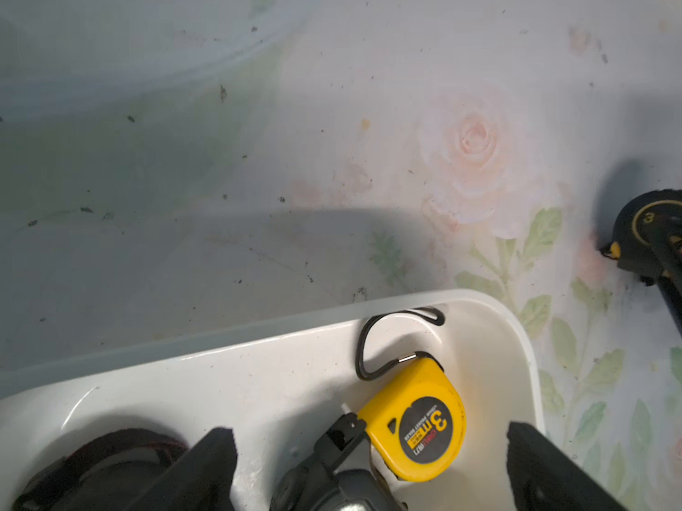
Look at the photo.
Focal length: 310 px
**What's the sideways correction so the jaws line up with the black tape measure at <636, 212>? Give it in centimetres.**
From here, 20.6cm right.

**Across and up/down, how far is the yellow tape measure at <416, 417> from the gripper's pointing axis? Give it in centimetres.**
You'd move 2.8cm right and 7.2cm down.

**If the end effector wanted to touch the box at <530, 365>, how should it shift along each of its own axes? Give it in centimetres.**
Shift 8.4cm right, 3.3cm down and 5.7cm forward.

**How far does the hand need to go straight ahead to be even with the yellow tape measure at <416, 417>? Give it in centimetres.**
Approximately 5.8cm.

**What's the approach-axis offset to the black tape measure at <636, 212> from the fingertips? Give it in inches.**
Looks like 6.4in.

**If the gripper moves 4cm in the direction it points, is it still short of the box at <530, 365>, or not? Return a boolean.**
True

